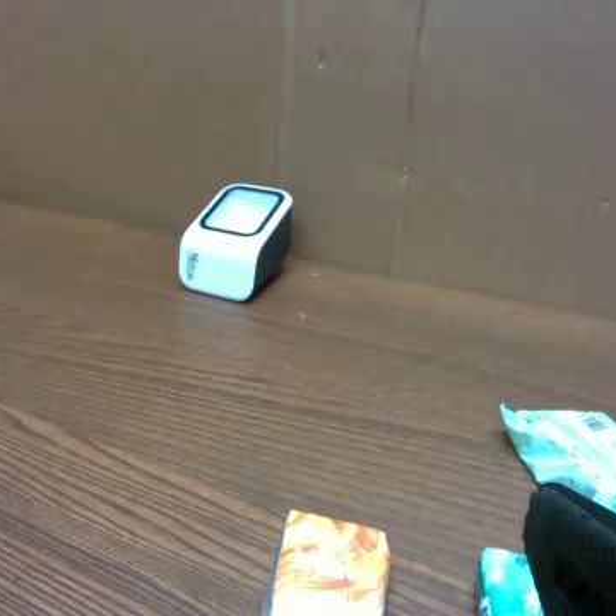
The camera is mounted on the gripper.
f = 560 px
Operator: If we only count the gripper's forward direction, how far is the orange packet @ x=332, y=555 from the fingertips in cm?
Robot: 12.2 centimeters
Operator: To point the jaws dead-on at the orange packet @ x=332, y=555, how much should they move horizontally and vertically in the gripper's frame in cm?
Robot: 3.3 centimeters right, then 15.0 centimeters down
